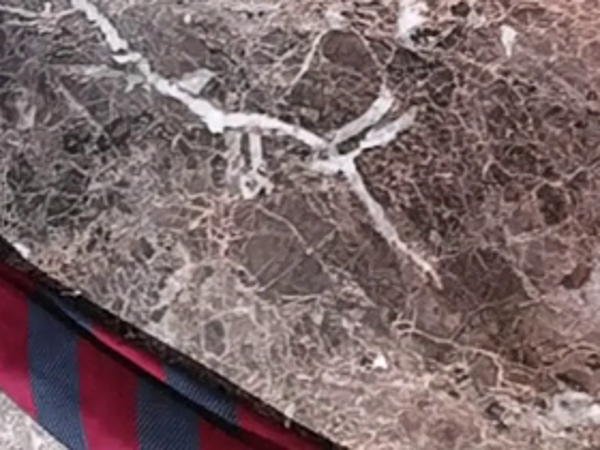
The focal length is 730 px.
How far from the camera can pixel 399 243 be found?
0.205 meters

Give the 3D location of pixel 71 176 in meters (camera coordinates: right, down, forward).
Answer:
(-0.082, -0.017, 0.254)

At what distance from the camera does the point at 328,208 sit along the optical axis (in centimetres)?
21.4

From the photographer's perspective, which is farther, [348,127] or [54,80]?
[54,80]

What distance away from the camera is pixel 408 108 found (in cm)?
20.9

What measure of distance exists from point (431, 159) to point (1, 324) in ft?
0.506

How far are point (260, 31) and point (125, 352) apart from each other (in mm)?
113

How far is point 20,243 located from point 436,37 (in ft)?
0.538

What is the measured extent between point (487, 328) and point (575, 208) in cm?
3.9

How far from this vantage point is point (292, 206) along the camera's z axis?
8.61 inches

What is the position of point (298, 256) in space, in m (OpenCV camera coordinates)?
(0.000, 0.009, 0.216)

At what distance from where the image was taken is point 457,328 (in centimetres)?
19.4

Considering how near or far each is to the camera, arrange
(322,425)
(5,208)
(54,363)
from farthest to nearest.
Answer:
1. (5,208)
2. (54,363)
3. (322,425)

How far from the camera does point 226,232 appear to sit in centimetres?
22.6

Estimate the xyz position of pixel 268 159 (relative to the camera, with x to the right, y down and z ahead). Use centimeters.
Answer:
(-1.0, -2.0, 22.4)

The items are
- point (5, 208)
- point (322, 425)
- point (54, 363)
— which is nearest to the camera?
point (322, 425)

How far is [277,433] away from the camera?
208mm

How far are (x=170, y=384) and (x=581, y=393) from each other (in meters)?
0.120

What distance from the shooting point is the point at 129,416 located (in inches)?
8.48

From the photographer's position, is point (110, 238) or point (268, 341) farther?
point (110, 238)

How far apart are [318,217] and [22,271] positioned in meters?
0.115

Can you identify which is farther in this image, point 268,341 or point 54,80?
point 54,80

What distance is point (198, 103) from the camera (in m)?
0.237
